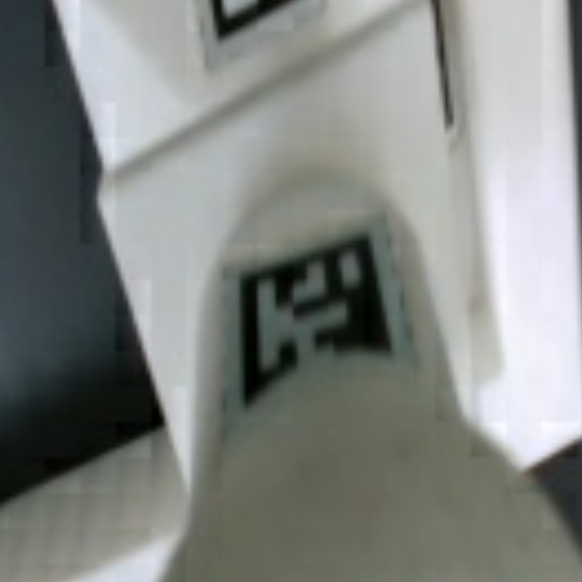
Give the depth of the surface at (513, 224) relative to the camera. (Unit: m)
Approx. 0.163 m
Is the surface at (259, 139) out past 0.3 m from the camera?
No
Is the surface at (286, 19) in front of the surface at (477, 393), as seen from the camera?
Yes
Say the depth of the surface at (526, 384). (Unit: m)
Approx. 0.177 m
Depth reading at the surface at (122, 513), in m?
Approx. 0.202 m
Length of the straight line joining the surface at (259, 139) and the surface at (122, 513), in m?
Approx. 0.105 m
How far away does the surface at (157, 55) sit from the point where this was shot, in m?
Approx. 0.158 m
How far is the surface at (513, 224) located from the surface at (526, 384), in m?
Approx. 0.028 m
